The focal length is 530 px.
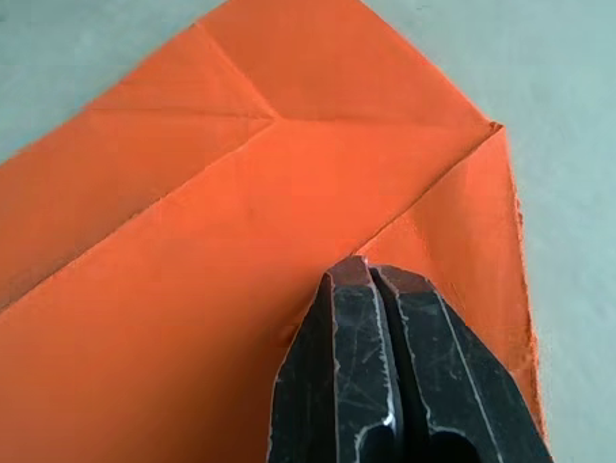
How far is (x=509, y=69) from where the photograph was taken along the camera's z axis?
0.134 m

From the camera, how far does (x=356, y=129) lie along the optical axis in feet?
0.404

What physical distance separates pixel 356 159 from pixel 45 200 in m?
0.068

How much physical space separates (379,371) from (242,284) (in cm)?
4.6

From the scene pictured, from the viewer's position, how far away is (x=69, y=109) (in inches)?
5.37

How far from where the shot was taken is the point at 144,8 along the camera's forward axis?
0.154 metres

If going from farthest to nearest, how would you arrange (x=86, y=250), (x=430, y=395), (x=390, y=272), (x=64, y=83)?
(x=64, y=83) > (x=86, y=250) > (x=390, y=272) > (x=430, y=395)

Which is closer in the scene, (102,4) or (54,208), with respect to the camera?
(54,208)

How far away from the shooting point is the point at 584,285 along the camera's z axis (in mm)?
104

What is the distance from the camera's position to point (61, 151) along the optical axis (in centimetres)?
12.3

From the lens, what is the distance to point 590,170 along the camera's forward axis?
4.66 inches

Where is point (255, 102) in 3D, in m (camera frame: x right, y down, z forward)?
(-0.013, -0.031, 0.129)

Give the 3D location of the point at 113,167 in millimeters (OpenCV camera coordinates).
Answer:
(-43, -14, 120)

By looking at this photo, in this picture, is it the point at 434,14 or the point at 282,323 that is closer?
the point at 282,323

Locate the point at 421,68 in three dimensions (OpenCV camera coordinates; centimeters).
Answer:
(3.0, -4.2, 13.5)

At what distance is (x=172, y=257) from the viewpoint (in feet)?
0.353

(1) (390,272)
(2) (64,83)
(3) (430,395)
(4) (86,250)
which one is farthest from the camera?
(2) (64,83)

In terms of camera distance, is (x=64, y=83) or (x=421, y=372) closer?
(x=421, y=372)

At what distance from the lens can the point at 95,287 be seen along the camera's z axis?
10.5 cm

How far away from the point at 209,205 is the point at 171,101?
0.110ft

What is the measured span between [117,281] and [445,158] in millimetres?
74

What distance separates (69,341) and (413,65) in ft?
0.334

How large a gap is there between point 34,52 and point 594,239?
0.150m
